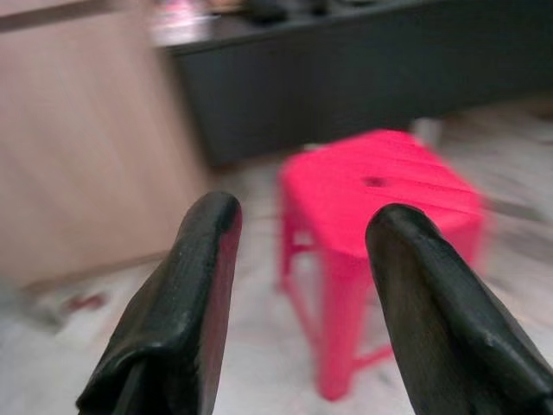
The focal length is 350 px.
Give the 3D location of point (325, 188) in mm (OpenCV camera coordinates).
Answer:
(67, -33, 570)

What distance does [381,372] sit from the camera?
2.547 feet

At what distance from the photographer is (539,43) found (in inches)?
36.72

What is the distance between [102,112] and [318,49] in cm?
50.9

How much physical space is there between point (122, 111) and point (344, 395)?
73.4 centimetres

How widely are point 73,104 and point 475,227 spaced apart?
0.71 meters

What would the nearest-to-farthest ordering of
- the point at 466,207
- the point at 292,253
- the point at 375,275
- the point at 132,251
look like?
the point at 375,275
the point at 466,207
the point at 292,253
the point at 132,251

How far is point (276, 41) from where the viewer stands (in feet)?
2.67

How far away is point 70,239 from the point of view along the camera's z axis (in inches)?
34.06

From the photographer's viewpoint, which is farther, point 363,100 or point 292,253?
point 363,100

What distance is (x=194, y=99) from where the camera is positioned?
33.86 inches

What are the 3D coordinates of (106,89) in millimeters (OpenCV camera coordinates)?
(-324, -219, 630)

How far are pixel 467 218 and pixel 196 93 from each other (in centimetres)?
66.4

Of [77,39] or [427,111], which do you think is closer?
[77,39]

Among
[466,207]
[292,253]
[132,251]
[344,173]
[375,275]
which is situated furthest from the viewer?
[132,251]

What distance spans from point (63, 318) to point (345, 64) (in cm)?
101.8

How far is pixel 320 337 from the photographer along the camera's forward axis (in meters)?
0.64

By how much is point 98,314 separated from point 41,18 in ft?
2.40

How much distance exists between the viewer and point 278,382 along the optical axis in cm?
78.7

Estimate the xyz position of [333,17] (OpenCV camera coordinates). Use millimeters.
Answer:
(116, -449, 813)

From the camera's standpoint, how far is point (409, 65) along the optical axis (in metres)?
0.91

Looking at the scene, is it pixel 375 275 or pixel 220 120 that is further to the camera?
pixel 220 120

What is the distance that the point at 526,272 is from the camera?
2.951ft
